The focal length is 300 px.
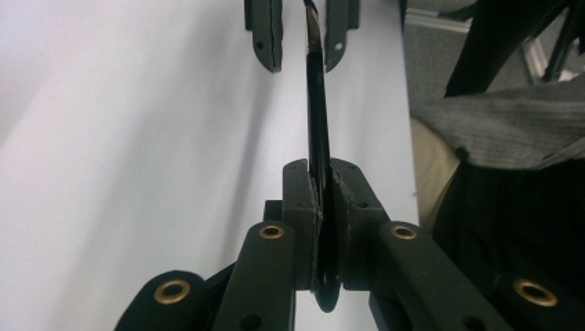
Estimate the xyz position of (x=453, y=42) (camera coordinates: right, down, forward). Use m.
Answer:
(0.674, -0.520, 1.249)

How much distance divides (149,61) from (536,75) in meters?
1.39

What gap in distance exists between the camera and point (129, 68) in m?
0.23

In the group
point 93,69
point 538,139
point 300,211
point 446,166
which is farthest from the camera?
point 446,166

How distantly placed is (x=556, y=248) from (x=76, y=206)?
0.36 meters

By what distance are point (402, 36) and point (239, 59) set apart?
0.15 metres

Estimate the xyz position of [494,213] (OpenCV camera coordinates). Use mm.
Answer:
(192, 45, 283)

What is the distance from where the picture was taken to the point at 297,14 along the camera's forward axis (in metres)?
0.28

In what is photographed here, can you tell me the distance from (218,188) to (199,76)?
0.10 metres

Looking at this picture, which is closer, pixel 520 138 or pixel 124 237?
pixel 124 237

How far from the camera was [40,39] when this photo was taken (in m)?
0.24

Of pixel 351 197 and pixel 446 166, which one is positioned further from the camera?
pixel 446 166

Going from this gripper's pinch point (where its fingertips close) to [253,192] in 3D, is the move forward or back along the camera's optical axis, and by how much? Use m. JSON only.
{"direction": "forward", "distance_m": 0.087}

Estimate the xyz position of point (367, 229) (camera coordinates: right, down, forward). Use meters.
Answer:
(0.020, 0.017, 0.082)

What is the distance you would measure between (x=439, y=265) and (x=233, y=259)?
14.0 centimetres

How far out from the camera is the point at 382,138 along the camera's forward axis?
0.23 metres

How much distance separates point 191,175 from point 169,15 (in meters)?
0.16

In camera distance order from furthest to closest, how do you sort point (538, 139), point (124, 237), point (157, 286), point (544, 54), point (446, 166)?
point (544, 54)
point (446, 166)
point (538, 139)
point (124, 237)
point (157, 286)

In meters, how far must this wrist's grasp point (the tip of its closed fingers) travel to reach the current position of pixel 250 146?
0.11

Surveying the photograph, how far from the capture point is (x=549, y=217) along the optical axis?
0.816 ft

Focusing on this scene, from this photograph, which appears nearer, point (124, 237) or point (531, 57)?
point (124, 237)

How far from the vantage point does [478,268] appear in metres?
0.27

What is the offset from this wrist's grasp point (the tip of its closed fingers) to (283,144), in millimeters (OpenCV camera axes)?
(-16, -23, 105)

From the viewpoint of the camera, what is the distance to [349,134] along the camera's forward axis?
22.7 centimetres

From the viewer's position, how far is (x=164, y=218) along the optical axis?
0.616 ft

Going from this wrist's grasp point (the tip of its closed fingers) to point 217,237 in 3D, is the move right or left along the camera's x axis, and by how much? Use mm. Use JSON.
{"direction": "left", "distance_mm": 56}

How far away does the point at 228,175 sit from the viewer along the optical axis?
8.03 inches
